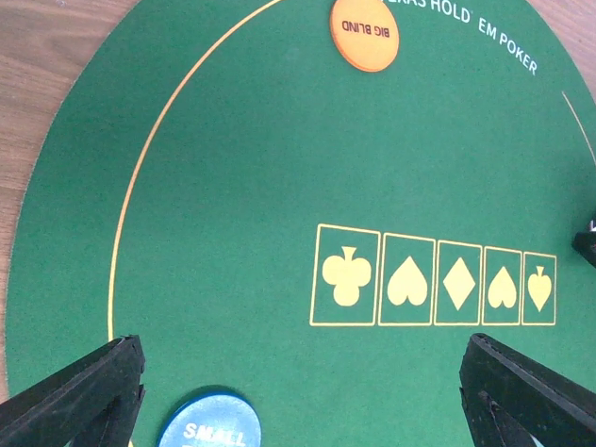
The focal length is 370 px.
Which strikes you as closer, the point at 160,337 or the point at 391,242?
the point at 160,337

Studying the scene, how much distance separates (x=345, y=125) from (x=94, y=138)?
13.1 cm

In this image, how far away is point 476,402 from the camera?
0.284 ft

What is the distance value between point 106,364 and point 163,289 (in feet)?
0.309

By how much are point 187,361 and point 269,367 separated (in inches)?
1.64

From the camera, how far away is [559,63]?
318 millimetres

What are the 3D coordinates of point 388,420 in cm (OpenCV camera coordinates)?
(5.4, 11.7, 21.8)

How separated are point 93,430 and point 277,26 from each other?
19.8 cm

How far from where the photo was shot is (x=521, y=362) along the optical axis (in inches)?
3.04

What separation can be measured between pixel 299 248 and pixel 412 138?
0.354 ft

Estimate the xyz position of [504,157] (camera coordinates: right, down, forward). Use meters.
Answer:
(0.157, -0.050, 0.279)

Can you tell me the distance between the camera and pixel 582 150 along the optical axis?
12.86 inches

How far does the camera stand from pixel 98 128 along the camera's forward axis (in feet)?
0.526

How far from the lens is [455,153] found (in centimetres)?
25.6

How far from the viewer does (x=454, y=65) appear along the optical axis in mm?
260

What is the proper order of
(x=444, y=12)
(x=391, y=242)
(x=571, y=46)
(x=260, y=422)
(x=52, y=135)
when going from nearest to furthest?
(x=52, y=135), (x=260, y=422), (x=391, y=242), (x=444, y=12), (x=571, y=46)

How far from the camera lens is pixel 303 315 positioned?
0.198 metres

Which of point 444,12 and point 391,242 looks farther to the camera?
point 444,12

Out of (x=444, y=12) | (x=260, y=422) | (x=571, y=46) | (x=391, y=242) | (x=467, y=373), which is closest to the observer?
(x=467, y=373)

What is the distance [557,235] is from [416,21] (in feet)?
0.677

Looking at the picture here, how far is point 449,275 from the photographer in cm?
24.6

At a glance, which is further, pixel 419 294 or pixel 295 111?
pixel 419 294

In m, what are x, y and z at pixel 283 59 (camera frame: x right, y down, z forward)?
(-0.008, -0.089, 0.202)
